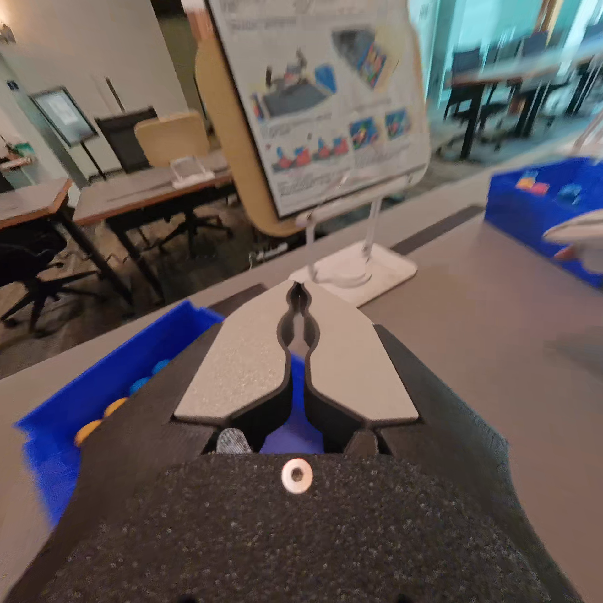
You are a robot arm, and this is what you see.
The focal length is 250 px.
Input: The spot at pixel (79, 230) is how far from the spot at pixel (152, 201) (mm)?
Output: About 579 millimeters.
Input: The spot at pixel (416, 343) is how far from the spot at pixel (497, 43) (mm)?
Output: About 7166 millimeters.
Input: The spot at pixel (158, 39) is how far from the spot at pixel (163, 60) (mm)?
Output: About 288 millimeters.
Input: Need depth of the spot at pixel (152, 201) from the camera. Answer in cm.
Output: About 132 centimeters from the camera.
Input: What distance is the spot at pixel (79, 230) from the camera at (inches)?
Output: I'd say 59 inches.
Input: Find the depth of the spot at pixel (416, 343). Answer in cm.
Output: It's about 37 centimeters away.
